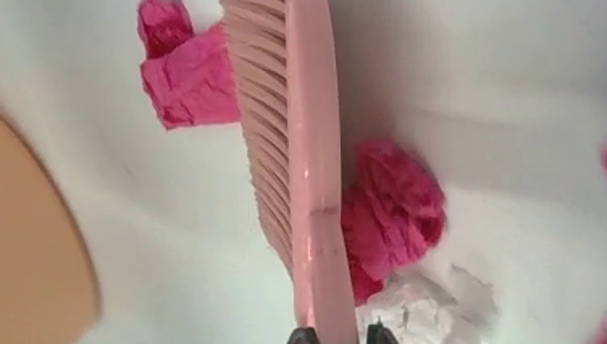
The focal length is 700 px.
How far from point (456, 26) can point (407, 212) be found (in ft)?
0.19

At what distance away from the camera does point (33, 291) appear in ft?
1.51

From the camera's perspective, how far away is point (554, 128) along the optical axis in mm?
179

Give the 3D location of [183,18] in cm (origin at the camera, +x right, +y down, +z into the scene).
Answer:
(-4.6, -5.9, 28.6)

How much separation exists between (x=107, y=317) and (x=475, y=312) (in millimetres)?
362

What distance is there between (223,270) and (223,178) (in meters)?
0.06

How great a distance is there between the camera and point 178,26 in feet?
0.94

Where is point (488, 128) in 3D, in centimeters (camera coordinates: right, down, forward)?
(5.2, -1.2, 19.5)

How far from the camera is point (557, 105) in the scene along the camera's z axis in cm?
17.6

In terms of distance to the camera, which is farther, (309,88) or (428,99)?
(428,99)

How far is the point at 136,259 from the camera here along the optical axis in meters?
0.43

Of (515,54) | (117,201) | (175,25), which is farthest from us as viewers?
(117,201)

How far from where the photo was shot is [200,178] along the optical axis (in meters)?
0.33

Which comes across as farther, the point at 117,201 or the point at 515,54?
the point at 117,201

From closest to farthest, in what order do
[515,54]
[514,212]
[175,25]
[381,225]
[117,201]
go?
[515,54], [514,212], [381,225], [175,25], [117,201]

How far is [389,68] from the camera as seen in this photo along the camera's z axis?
0.21 metres

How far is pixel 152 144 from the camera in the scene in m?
0.35

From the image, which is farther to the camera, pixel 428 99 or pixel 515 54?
pixel 428 99

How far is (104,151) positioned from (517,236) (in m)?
0.26

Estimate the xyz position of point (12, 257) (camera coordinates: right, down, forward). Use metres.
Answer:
(-0.182, 0.055, 0.447)

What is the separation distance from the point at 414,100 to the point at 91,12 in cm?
19.1

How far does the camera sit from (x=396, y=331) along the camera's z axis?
264 mm
